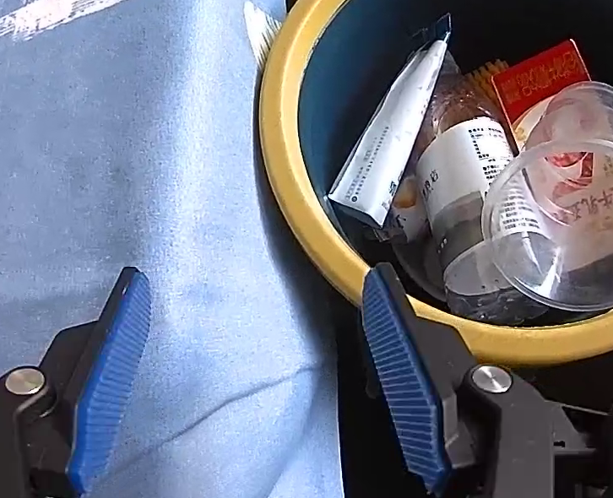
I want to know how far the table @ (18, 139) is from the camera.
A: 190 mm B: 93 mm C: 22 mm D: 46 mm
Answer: A
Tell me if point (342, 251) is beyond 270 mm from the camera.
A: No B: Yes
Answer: A
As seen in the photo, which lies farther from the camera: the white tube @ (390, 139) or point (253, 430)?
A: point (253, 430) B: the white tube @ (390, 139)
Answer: B
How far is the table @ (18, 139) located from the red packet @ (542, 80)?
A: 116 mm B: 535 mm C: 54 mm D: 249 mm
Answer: D
